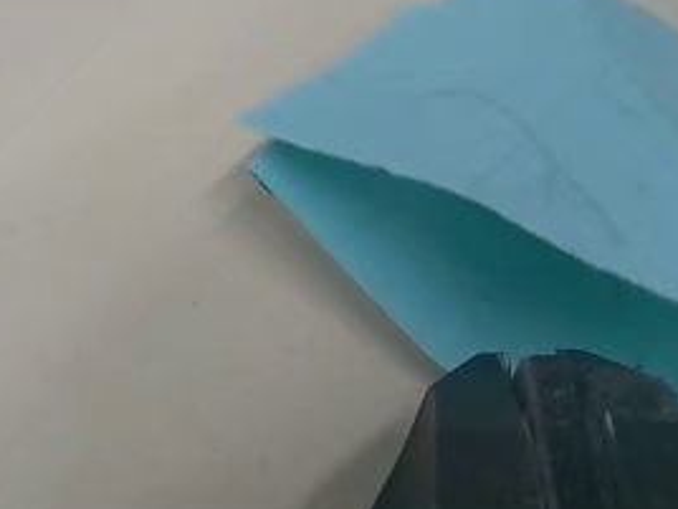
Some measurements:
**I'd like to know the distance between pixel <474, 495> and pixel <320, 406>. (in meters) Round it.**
0.04 meters.

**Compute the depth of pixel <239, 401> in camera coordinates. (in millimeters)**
100 millimeters.

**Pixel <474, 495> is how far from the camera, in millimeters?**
62 millimeters.

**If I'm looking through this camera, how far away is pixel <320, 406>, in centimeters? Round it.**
10 centimeters.

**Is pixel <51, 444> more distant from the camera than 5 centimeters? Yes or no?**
Yes.

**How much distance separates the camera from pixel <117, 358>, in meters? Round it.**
0.10 meters.

